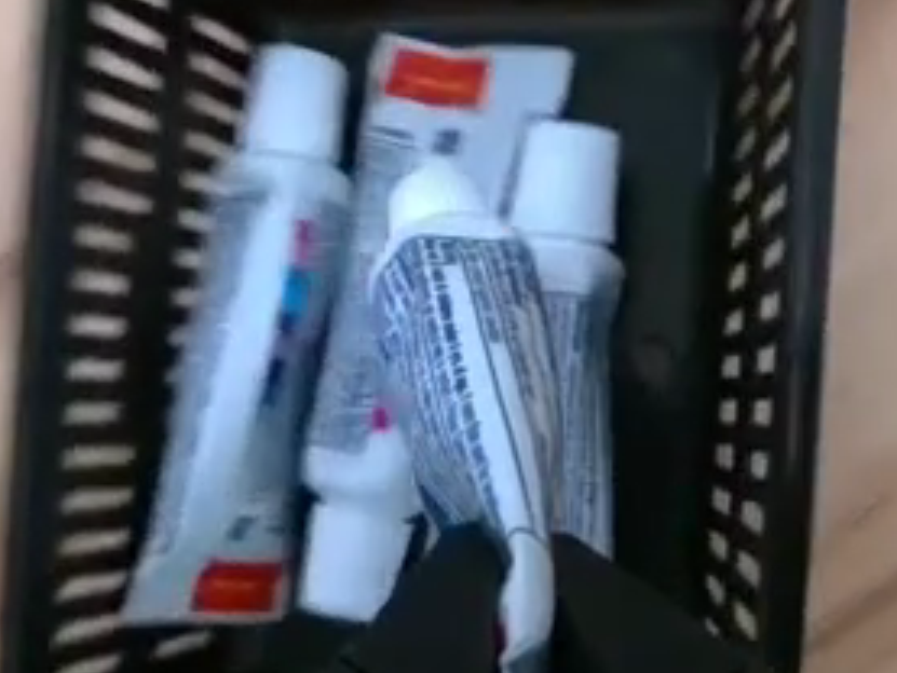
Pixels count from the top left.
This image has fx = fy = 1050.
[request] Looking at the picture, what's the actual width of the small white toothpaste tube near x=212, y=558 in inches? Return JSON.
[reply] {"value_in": 0.9}
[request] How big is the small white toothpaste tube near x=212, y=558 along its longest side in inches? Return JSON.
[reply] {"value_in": 3.9}
